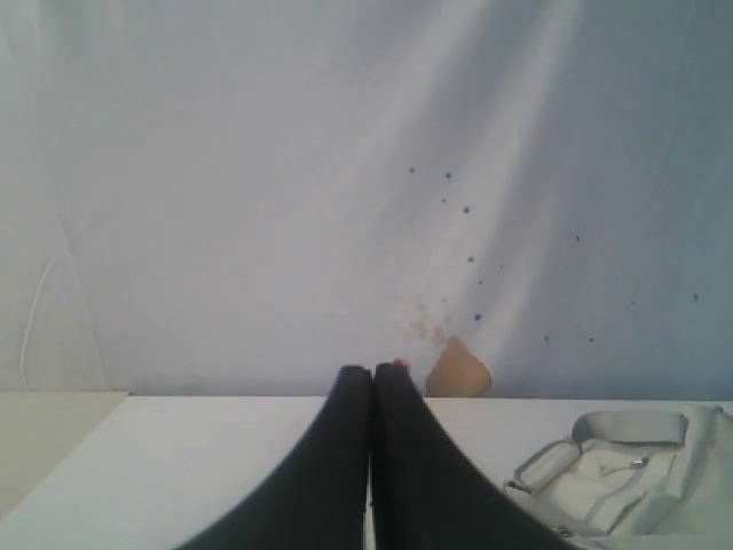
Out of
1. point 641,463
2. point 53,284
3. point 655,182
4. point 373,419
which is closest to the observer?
point 373,419

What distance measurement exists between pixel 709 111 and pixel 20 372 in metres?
1.315

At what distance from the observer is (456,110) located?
87.8cm

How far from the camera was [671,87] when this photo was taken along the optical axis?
823mm

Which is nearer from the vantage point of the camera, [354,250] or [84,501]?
[84,501]

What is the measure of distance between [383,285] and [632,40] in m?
0.534

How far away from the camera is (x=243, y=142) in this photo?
93.3 centimetres

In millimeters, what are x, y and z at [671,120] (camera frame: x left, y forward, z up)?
(-451, 838, 191)

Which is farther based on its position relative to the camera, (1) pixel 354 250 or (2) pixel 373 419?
(1) pixel 354 250

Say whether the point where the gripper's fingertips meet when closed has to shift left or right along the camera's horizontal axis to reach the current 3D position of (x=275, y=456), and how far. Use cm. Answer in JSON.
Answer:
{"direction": "left", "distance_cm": 14.1}

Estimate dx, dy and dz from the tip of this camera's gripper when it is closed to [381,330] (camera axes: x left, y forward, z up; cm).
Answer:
(-2.9, 90.0, -11.3)

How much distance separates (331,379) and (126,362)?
0.405 meters

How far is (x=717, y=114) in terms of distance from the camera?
2.709 feet

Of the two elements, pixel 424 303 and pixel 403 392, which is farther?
pixel 424 303

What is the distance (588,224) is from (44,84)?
3.007ft

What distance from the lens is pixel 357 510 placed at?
0.069 meters

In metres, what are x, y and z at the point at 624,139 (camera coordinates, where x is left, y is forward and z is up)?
(-0.391, 0.856, 0.167)

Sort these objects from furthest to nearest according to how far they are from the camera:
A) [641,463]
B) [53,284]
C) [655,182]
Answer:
1. [53,284]
2. [655,182]
3. [641,463]

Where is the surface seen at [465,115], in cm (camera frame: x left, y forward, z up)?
(-15.6, 87.9, 21.0)

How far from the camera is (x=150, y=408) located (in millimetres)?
1055

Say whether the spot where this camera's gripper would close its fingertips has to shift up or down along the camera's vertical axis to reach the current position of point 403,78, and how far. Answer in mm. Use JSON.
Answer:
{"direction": "up", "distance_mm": 297}

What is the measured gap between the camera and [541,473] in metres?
0.744

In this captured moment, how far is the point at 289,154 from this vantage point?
0.930m

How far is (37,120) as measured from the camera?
3.161 ft

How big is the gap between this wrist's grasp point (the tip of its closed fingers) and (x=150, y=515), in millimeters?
784

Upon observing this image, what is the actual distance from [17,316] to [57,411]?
205 millimetres

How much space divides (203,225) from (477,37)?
54.6 cm
